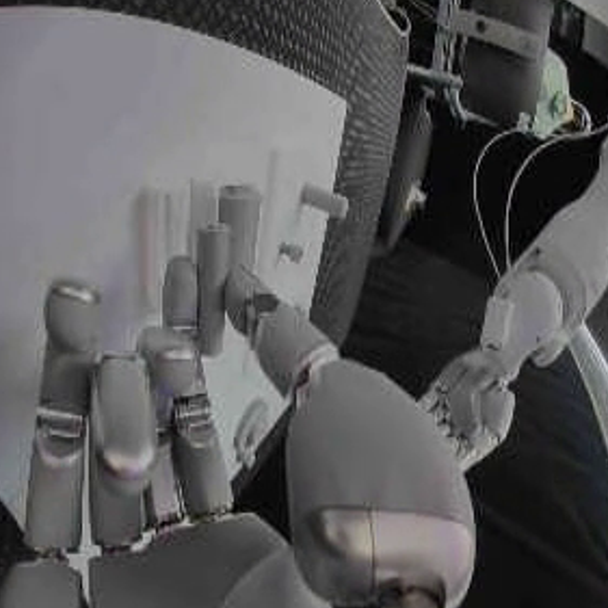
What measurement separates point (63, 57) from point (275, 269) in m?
0.218

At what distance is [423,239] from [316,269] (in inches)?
98.68

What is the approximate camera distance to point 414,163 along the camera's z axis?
1497 mm

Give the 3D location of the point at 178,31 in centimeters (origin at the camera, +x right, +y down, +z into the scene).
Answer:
(-5.4, -11.0, 11.2)

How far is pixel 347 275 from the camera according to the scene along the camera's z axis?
0.584 m

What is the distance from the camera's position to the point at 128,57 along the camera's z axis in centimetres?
9.4

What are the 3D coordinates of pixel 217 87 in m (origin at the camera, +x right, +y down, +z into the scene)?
(-0.044, -0.101, 0.146)

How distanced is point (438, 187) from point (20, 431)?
2.777 m

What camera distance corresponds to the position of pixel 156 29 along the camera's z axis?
3.99 inches

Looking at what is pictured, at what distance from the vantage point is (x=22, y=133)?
6.4 centimetres

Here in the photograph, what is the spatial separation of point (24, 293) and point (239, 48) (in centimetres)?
15.8

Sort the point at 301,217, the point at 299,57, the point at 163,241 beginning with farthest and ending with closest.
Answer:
the point at 301,217
the point at 299,57
the point at 163,241

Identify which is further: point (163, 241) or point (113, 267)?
point (163, 241)

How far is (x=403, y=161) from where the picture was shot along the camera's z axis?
1276mm

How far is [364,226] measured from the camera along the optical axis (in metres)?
0.603

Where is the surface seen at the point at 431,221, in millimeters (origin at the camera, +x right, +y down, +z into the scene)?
(1174, -605, 2552)

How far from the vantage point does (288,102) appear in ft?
0.699

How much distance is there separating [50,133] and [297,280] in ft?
0.912

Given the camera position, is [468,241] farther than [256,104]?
Yes

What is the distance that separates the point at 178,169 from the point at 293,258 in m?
0.134

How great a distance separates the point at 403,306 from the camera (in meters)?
1.798

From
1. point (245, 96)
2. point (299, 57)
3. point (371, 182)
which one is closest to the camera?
point (245, 96)

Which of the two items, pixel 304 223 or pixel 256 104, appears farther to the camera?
pixel 304 223
